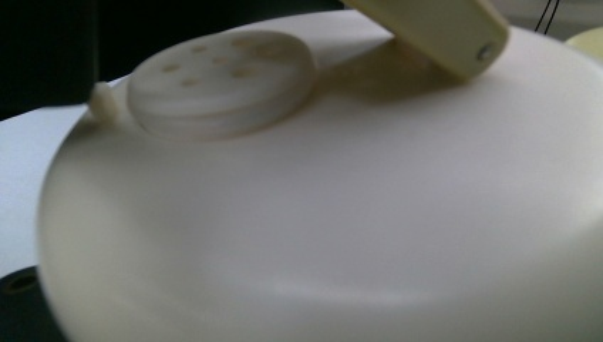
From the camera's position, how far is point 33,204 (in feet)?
0.685

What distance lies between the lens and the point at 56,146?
266mm

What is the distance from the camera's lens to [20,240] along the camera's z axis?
184 mm

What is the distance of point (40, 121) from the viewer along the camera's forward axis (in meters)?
0.307

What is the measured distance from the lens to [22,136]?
0.942 ft

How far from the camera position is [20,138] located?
283mm

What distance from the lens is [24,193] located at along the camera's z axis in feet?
0.721
